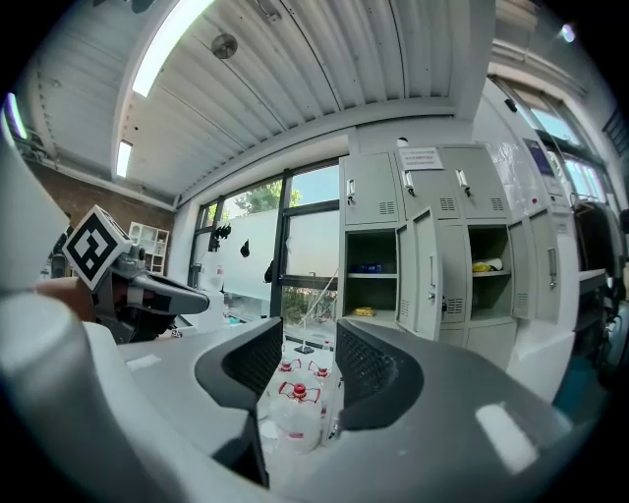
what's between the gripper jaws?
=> clear bottles with red tops
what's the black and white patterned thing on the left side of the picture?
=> It's a cube with a square fiducial marker on its face.
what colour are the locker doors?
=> light grey
What's the camera's distance to pixel (283, 309)?
=> Roughly 1.70 m
